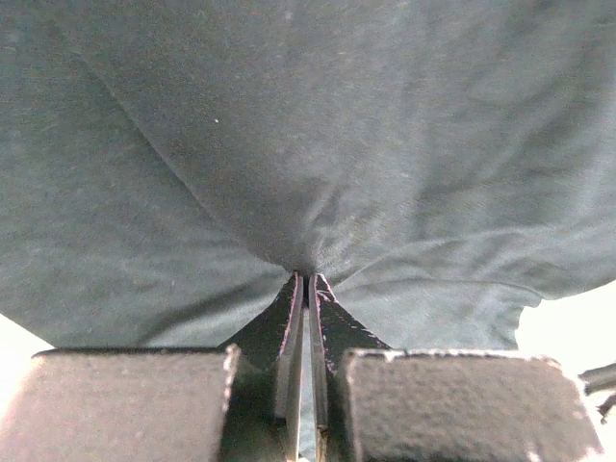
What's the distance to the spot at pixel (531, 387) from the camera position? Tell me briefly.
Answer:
Its depth is about 0.032 m.
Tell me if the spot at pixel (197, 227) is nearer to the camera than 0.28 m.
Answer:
Yes
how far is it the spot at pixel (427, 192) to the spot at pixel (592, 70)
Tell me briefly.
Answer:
That's roughly 0.072 m.
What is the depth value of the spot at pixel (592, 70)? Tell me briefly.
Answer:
It's about 0.137 m away.
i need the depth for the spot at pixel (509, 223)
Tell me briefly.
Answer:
Around 0.174 m.
